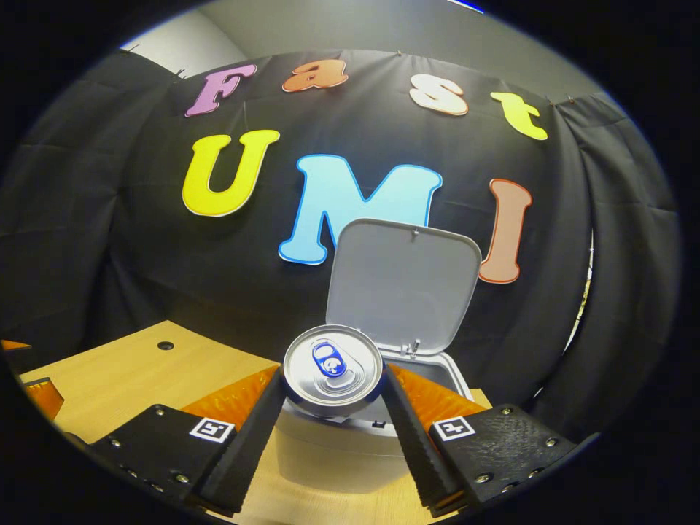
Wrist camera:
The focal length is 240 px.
depth to the spot at pixel (x=173, y=392) (mm): 301
camera range to the spot at pixel (x=256, y=165) (mm): 520
the spot at pixel (x=437, y=332) z distance from camera (mm): 296
the spot at pixel (x=367, y=267) depth (mm): 294
est. distance the spot at pixel (x=256, y=165) to the spot at pixel (x=504, y=344) (mm): 912
range to the spot at pixel (x=504, y=344) (mm): 539
